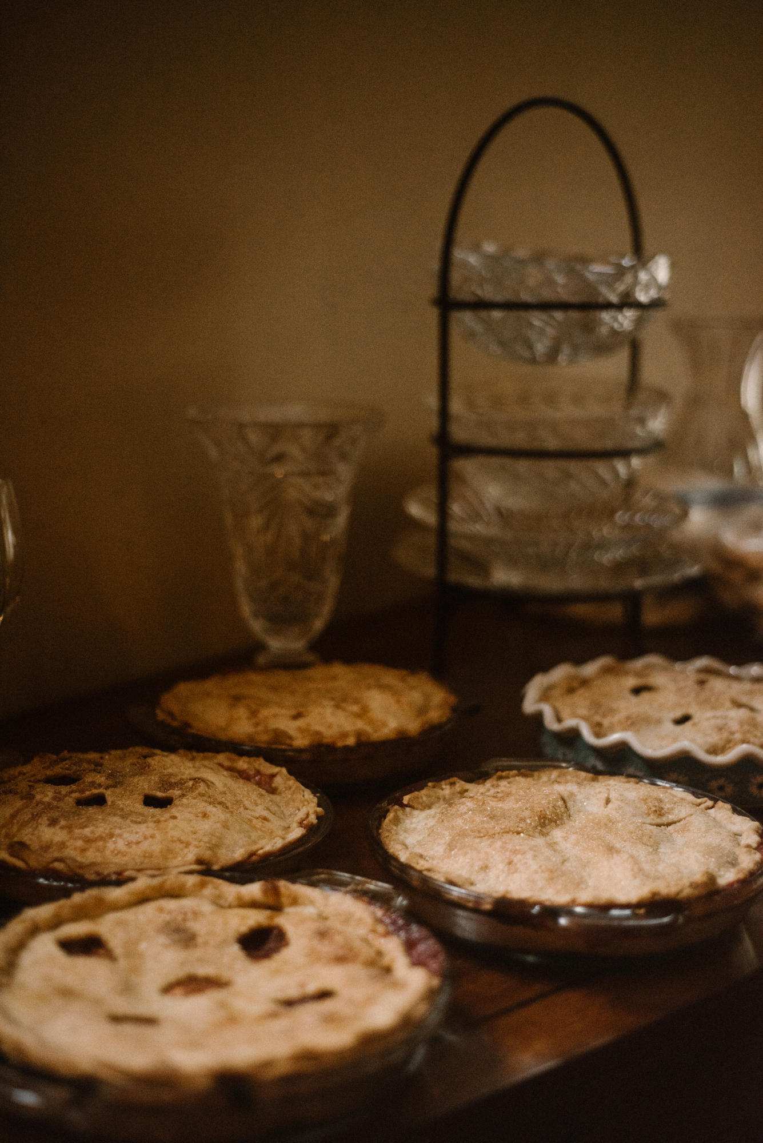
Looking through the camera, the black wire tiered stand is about 1.4 m away.
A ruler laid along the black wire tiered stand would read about 0.5 m.
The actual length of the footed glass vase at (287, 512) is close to 0.2 m.
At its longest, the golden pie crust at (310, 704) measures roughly 0.2 m.
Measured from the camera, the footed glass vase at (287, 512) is 1.4 m away.
